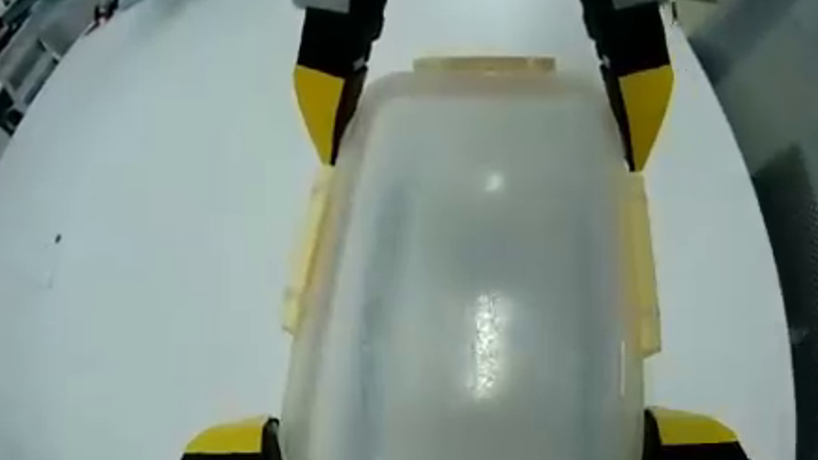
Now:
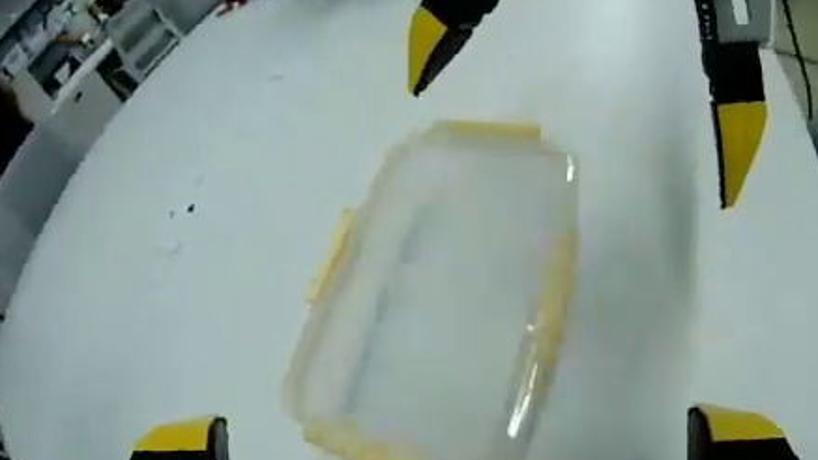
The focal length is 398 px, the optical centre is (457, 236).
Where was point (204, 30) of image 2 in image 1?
[76, 50]
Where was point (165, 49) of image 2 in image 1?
[47, 76]
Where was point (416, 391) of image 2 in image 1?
[258, 395]
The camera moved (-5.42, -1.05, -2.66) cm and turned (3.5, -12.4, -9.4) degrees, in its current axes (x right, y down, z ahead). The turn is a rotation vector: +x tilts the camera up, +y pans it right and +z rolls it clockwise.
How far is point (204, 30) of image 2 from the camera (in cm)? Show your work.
In image 1: (76, 50)
Lens distortion: too large to triangulate
Estimated depth: about 72.9 cm
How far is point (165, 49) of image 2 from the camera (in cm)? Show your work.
In image 1: (47, 76)
Lens distortion: too large to triangulate
Estimated depth: about 191.6 cm
